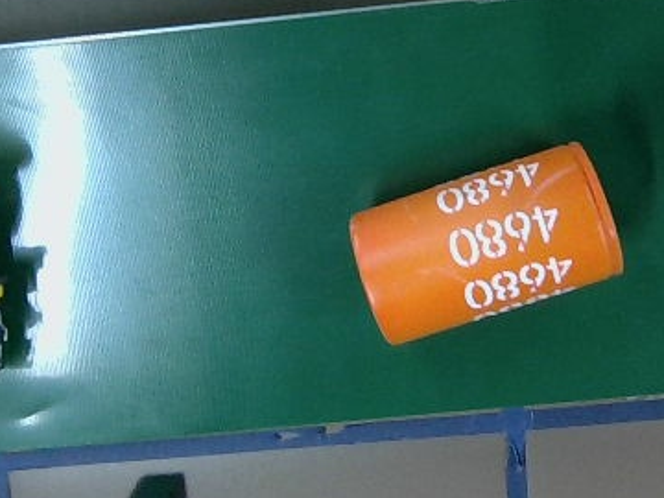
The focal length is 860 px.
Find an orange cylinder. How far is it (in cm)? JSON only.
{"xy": [513, 235], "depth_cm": 26.4}
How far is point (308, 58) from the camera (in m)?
0.297
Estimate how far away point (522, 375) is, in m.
0.316
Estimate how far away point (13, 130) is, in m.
0.305
